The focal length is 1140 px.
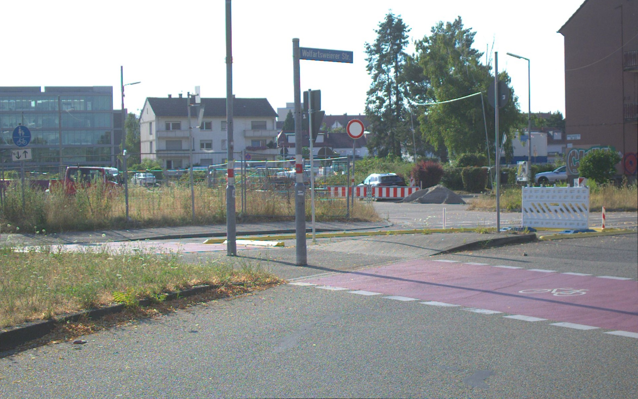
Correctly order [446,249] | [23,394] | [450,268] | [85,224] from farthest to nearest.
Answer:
[85,224] → [446,249] → [450,268] → [23,394]

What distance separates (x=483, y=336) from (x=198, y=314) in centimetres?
326

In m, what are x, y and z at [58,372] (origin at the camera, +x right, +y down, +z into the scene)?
(-1.95, 1.32, 8.58)

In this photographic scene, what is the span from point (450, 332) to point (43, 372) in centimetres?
381

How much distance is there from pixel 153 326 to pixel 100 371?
7.90 ft

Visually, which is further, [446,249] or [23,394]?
[446,249]

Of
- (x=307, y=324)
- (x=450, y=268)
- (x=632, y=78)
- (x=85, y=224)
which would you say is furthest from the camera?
(x=632, y=78)

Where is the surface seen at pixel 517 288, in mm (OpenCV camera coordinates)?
(2510, 1150, 14232)

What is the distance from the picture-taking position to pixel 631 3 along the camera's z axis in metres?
62.9

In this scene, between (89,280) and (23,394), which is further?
(89,280)

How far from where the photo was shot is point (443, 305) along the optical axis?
12536 mm

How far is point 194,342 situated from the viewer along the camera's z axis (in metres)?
10.1

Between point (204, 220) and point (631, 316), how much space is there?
20.4m

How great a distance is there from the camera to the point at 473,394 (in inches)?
305

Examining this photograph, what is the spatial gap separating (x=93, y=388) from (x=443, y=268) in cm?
963

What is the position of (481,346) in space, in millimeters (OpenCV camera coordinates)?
(1420, 1290, 9796)

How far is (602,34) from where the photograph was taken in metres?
64.4

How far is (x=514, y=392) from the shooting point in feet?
25.5

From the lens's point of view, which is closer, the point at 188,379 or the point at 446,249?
the point at 188,379

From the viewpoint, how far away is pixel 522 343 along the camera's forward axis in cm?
988

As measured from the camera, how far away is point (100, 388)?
314 inches

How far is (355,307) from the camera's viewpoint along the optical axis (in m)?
12.5

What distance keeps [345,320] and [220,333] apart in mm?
1419
